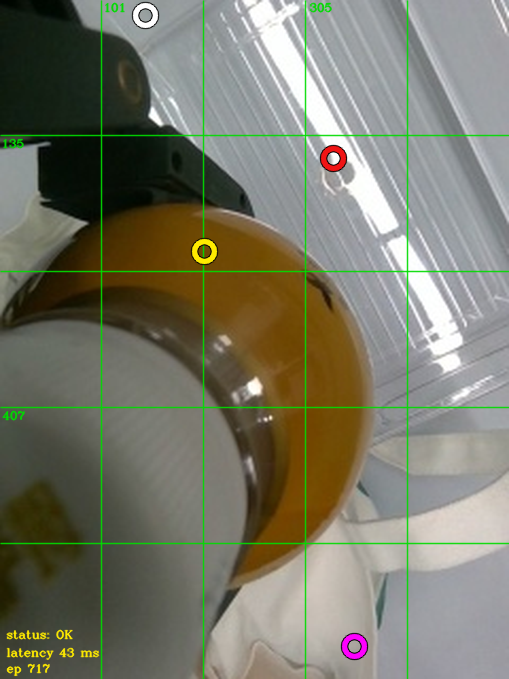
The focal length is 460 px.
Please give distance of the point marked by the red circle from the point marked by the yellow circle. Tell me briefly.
Looks like 8.7 inches.

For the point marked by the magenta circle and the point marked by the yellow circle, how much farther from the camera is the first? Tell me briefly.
Approximately 6.9 inches.

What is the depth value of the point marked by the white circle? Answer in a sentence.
That's 10.8 inches.

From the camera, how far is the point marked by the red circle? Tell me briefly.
10.8 inches.

